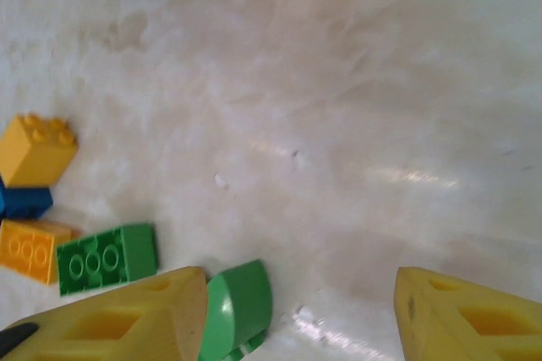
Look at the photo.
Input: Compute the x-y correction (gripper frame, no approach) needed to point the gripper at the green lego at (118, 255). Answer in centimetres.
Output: Shift 10.1 cm left and 7.1 cm down.
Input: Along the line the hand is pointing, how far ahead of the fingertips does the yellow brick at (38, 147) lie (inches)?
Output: 5.8 in in the pointing direction.
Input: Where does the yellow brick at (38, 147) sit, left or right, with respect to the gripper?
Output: The answer is left.
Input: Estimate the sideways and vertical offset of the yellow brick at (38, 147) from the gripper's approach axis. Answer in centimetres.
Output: Go 17.1 cm left and 3.2 cm down.
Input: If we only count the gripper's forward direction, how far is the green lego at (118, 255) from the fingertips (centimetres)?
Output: Around 8.9 cm forward.
